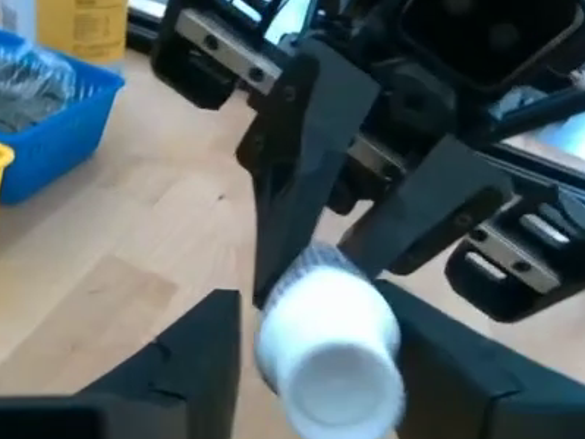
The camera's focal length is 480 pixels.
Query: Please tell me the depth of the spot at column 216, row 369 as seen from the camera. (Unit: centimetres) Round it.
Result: 7
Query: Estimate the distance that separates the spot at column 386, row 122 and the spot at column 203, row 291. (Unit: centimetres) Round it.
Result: 15
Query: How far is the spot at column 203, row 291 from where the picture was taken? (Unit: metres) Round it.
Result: 0.26
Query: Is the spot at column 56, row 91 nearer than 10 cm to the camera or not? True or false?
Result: false
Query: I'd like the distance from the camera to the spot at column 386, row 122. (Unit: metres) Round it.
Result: 0.16
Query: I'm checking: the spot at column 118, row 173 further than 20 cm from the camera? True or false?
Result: true
